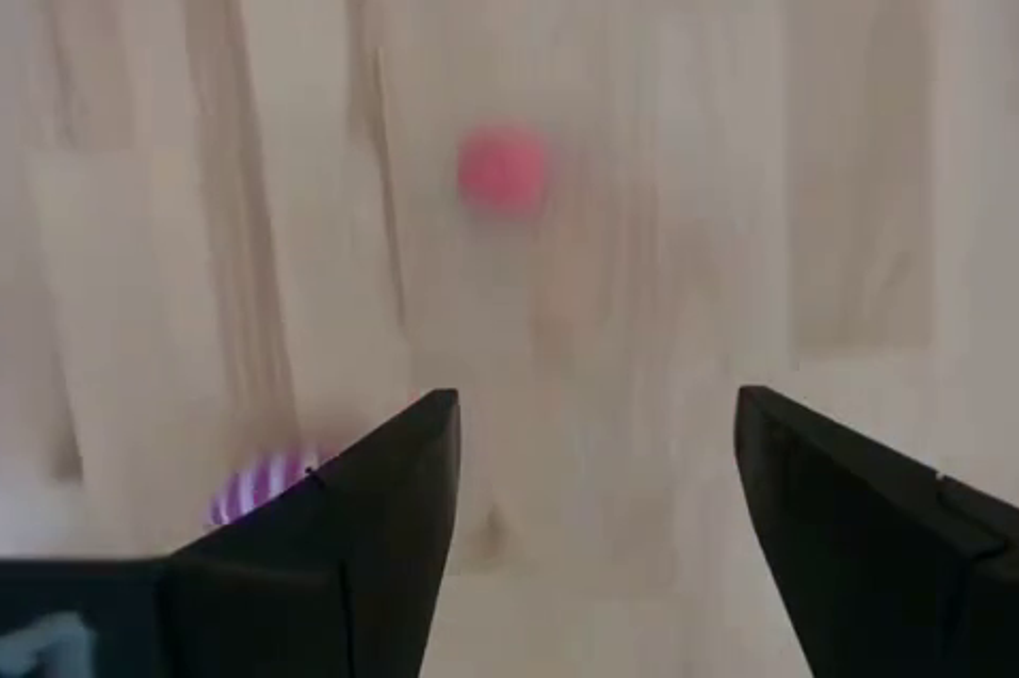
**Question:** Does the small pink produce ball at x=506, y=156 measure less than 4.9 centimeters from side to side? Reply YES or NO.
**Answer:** YES

